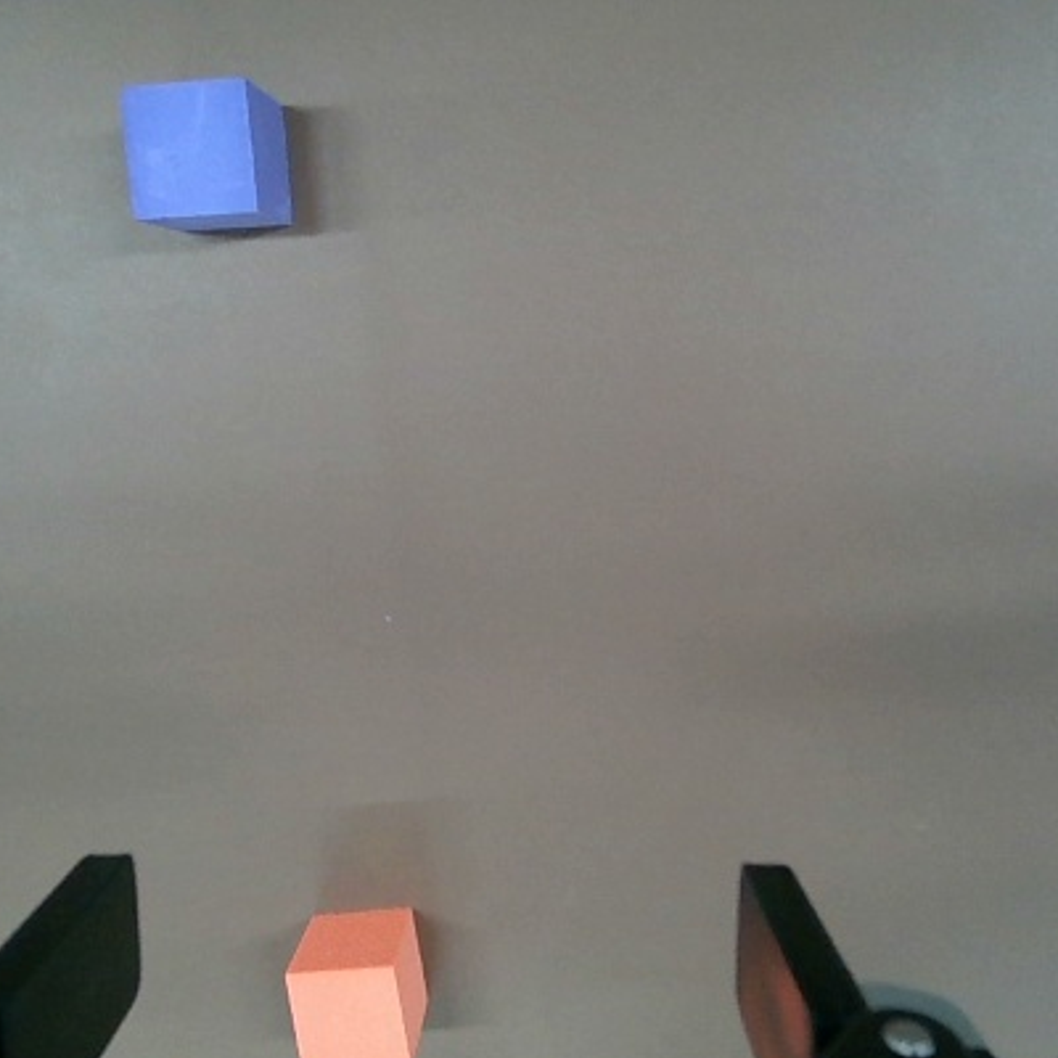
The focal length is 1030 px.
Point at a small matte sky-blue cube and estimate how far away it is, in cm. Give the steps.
Location: (204, 141)
Edges: (129, 162), (287, 149)
Size in pixels = √((287 − 129)² + (162 − 149)²) = 159 px
Physical size ≈ 7.5 cm
Distance = focal length × physical size ÷ size in pixels = 1030 × 7.5 ÷ 159 = 48.6 cm
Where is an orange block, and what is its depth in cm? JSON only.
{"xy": [358, 974], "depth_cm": 54.4}
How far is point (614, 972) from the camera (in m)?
0.600
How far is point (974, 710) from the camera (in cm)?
55.9
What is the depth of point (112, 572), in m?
0.568
